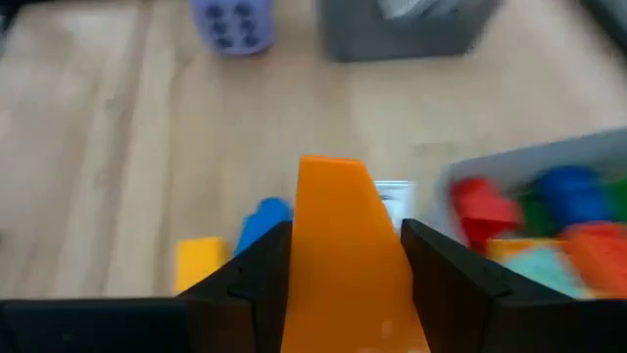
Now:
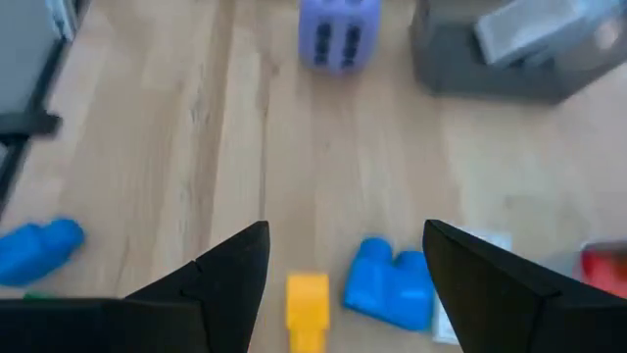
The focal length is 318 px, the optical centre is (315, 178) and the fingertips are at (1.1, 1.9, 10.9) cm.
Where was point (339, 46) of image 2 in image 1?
[236, 25]
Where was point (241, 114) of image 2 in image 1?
[153, 103]
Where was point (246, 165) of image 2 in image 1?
[155, 151]
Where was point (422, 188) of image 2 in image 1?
[329, 150]
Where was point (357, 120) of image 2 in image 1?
[265, 94]
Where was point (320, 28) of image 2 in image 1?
[210, 9]
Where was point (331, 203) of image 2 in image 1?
[235, 175]
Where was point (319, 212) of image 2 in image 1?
[224, 185]
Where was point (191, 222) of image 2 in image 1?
[101, 213]
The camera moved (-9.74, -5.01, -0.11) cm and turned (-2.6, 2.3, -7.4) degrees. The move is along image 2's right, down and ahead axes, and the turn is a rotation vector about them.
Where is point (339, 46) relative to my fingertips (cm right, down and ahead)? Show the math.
Same point in image 1: (236, 25)
Lens distortion: small
Without the rotation = (236, 25) rotated by (2.6, -2.3, 7.4) degrees = (242, -5)
Parallax in x = 242 − 339 = -97 px
Pixels from centre = 242 − 315 = -73 px
Depth = (focal length × move right − pixels from centre × move ahead) / parallax = (318 × (-9.74) − (-73) × (-0.11)) / (-97) = (-3097.32 − 8.03) / (-97) = -3105.35 / (-97) = 32.0 cm
Right of the camera = (x − centre x) × depth / focal length = (339 − 315) × 32.0 / 318 = 2.4 cm
Down from the camera = (y − centre y) × depth / focal length = (46 − 178) × 32.0 / 318 = -13.3 cm
Offset = (right, down, depth) − fingertips = (2.4, -13.3, 32.0) − (1.1, 1.9, 10.9) = (1.3, -15.2, 21.1) cm
Between the fingers? no
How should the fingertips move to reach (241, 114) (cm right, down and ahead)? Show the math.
Same point in image 1: (153, 103)
Lens distortion: small
Without the rotation = (153, 103) rotated by (2.6, -2.3, 7.4) degrees = (147, 64)
Parallax in x = 147 − 241 = -94 px
Pixels from centre = 147 − 315 = -168 px
Depth = (focal length × move right − pixels from centre × move ahead) / parallax = (318 × (-9.74) − (-168) × (-0.11)) / (-94) = (-3097.32 − 18.48) / (-94) = -3115.8 / (-94) = 33.1 cm
Right of the camera = (x − centre x) × depth / focal length = (241 − 315) × 33.1 / 318 = -7.7 cm
Down from the camera = (y − centre y) × depth / focal length = (114 − 178) × 33.1 / 318 = -6.7 cm
Offset = (right, down, depth) − fingertips = (-7.7, -6.7, 33.1) − (1.1, 1.9, 10.9) = (-8.8, -8.6, 22.2) cm
Between the fingers? no
